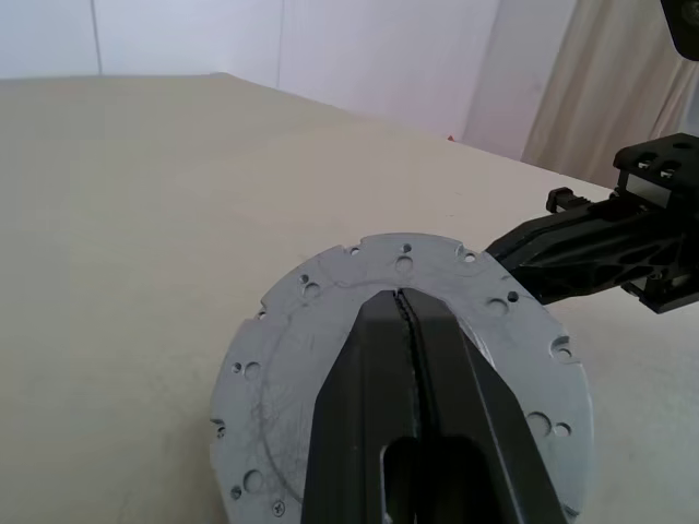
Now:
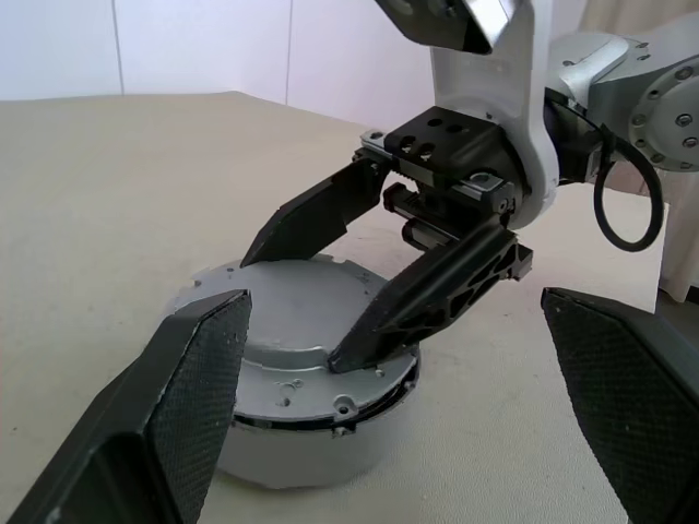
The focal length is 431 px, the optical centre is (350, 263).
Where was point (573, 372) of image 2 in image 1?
on the gripper
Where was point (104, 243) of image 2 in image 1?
[109, 291]
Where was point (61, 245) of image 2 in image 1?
[55, 294]
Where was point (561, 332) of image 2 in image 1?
on the gripper
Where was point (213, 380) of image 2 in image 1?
on the gripper
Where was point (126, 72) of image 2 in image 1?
[102, 50]
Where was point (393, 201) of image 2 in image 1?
moved
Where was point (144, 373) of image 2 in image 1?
on the gripper
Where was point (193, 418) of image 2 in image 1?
on the gripper
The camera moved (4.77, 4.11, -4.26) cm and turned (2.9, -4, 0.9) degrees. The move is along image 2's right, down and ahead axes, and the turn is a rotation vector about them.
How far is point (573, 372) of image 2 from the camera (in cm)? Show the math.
Same point in image 1: it moves with the camera, so can't triangulate
Depth by eye: about 8.7 cm
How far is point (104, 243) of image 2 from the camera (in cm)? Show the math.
Same point in image 1: (109, 291)
Lens distortion: small
With the camera's turn undone = (109, 291) rotated by (-2.9, 4, -0.9) degrees = (147, 315)
Disparity in y = 315 - 243 = 72 px
Pixels from centre = 315 - 263 = 52 px
Depth = (focal length * move down - pixels from centre * move ahead) / disparity = (431 * 4.11 - 52 * (-4.26)) / 72 = (1771.41 - (-221.52)) / 72 = 1992.93 / 72 = 27.7 cm
